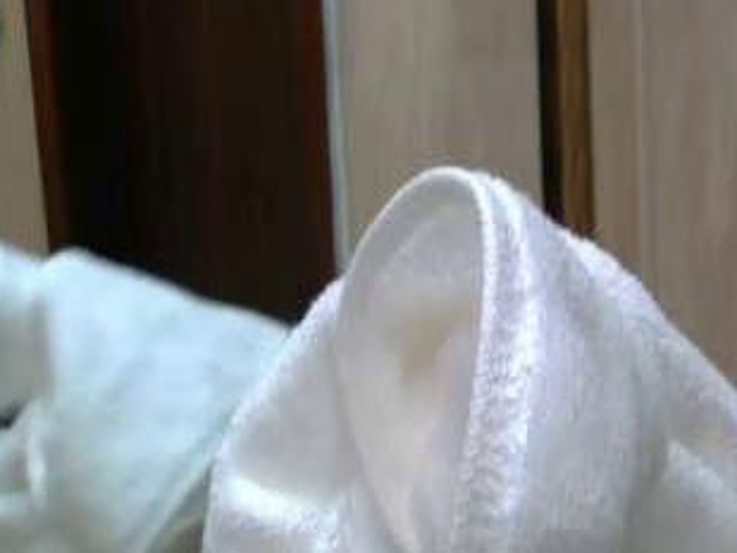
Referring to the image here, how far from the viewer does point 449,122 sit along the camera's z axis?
71.6 centimetres

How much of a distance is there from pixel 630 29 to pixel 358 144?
310 mm

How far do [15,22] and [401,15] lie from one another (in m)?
0.941

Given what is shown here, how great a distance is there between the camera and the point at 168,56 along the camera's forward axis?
1.242 m

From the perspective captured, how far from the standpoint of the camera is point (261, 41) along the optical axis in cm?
104.2

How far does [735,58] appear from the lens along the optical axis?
0.510m

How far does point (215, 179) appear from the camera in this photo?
3.828 feet

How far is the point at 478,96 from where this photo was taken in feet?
2.269

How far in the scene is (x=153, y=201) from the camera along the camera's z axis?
4.275 feet

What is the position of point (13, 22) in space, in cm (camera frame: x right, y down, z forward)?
(-60.5, -32.4, 144.7)

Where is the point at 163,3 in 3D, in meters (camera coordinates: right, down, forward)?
(-0.304, -0.306, 1.244)

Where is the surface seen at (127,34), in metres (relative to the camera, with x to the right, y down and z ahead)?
(-0.378, -0.286, 1.319)

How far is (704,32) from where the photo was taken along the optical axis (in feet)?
1.726

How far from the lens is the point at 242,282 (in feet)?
3.664
